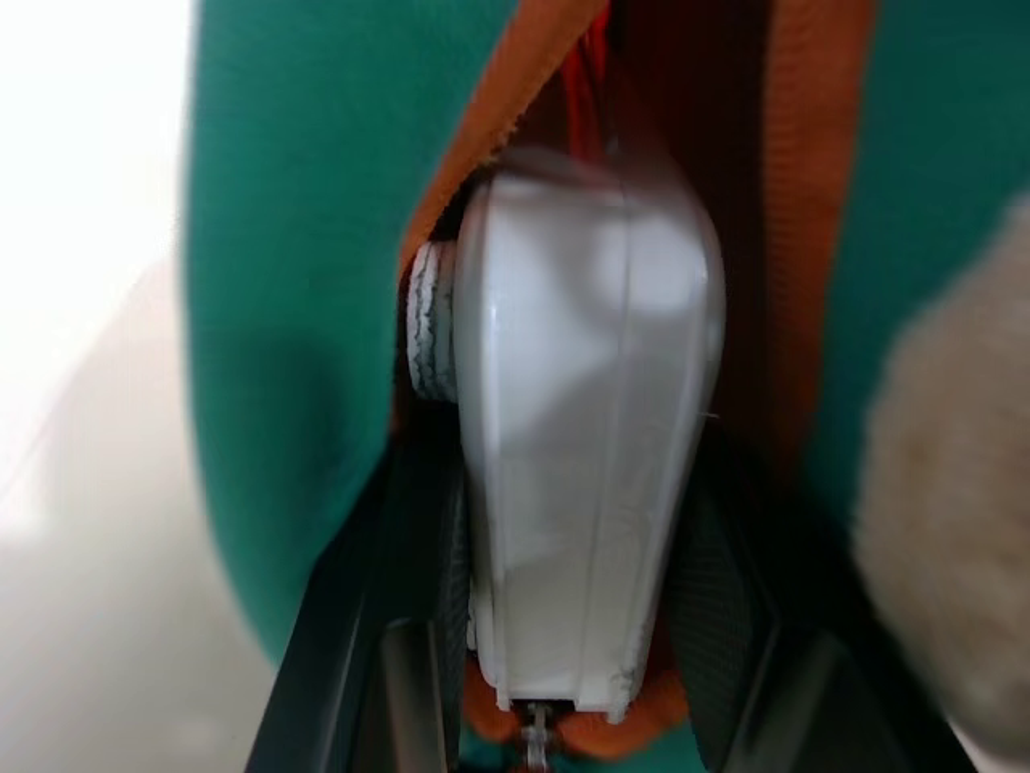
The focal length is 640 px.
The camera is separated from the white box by seven centimetres.
